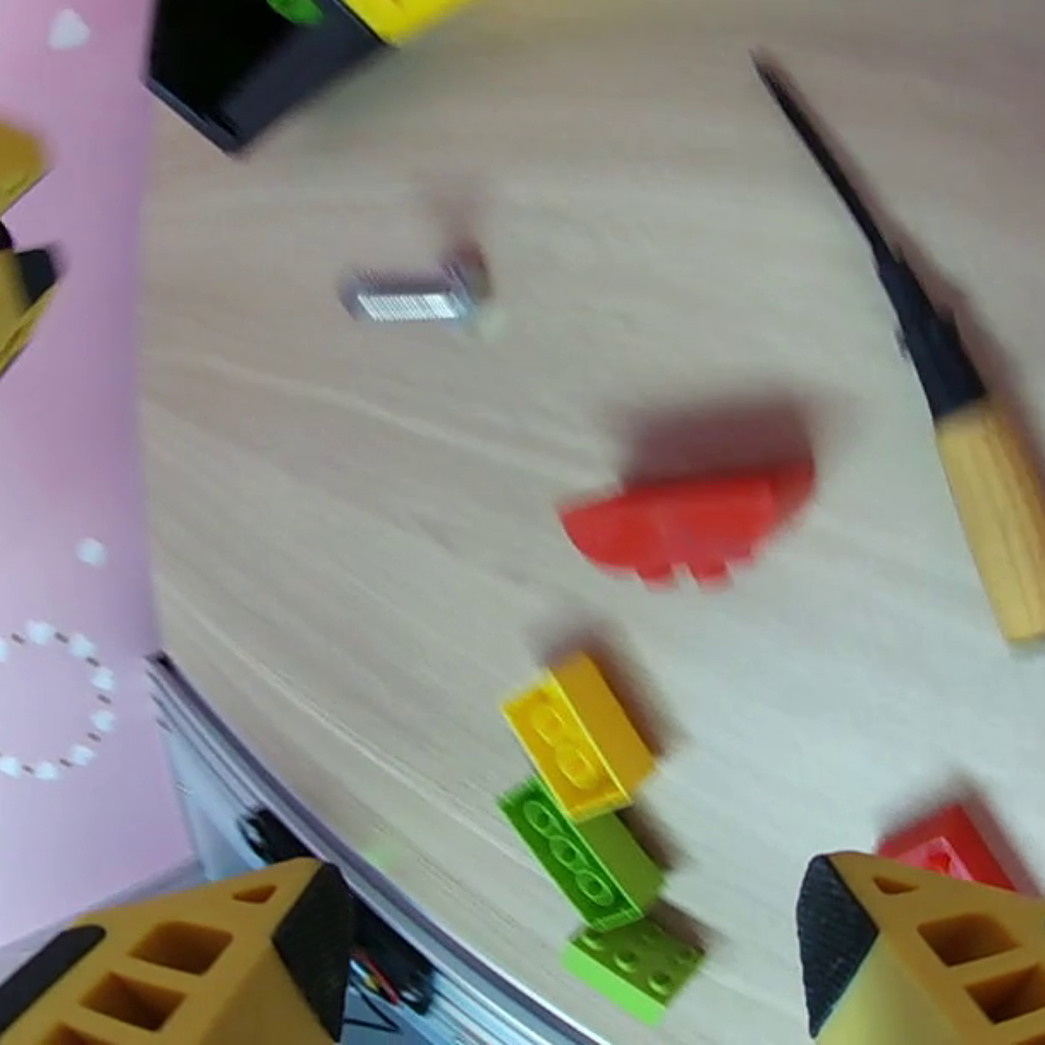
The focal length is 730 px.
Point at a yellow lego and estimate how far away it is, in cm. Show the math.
Pixel: (581, 741)
Opposite edges: (543, 681), (622, 806)
Span in the image = sqrt((622 - 543)**2 + (806 - 681)**2) = 148 px
Physical span ~ 4.8 cm
Depth = focal length * physical span / span in the image = 730 * 4.8 / 148 = 23.7 cm
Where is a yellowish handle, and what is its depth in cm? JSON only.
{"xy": [997, 492], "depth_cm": 13.4}
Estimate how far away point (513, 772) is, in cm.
28.7
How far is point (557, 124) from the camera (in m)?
0.201
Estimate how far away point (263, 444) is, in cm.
35.2
